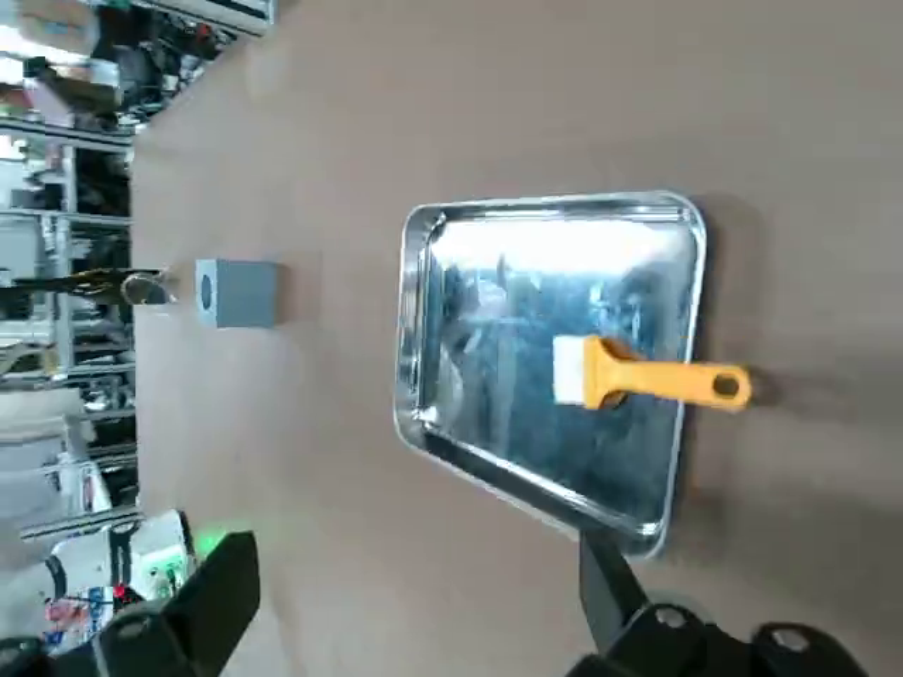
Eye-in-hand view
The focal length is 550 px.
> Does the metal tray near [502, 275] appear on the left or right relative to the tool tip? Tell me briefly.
Right!
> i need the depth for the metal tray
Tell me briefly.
Maybe 15.9 inches.
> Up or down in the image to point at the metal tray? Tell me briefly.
That's a move up.
